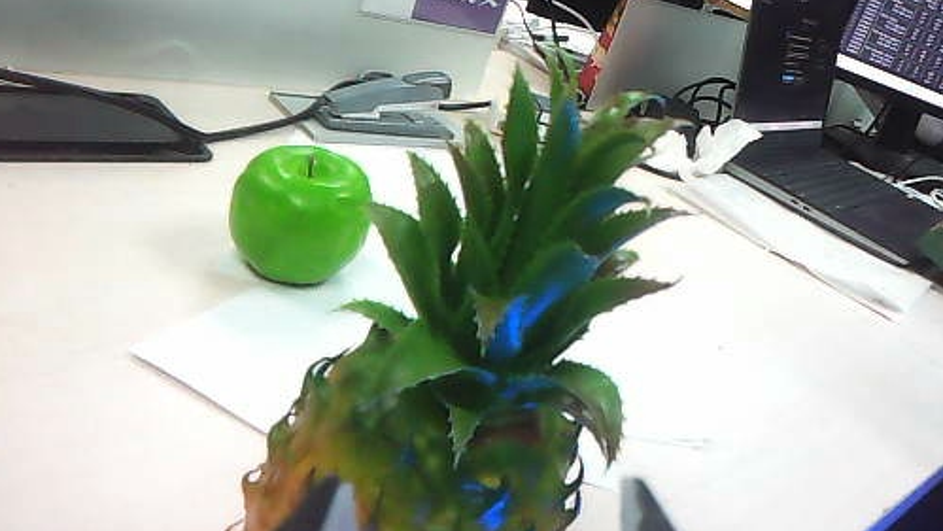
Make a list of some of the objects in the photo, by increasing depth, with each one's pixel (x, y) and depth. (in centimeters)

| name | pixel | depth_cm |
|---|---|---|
| green apple | [299, 214] | 47.0 |
| gray stapler | [377, 104] | 76.2 |
| white paper sheet | [851, 271] | 88.4 |
| crumpled white tissue | [717, 148] | 102.0 |

